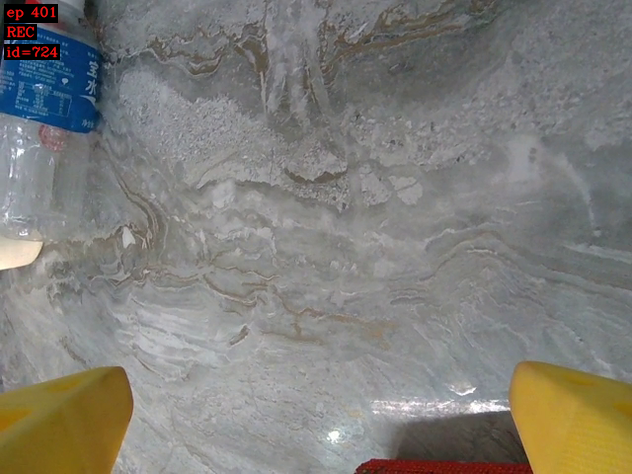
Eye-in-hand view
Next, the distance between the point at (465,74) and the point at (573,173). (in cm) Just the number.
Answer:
5.4
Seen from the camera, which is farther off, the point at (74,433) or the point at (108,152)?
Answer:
point at (108,152)
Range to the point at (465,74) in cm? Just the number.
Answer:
15.0
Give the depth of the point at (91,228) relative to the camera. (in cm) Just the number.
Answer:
37.0
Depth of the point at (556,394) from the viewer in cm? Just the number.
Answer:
7.7
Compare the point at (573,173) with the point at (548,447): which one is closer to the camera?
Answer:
point at (548,447)
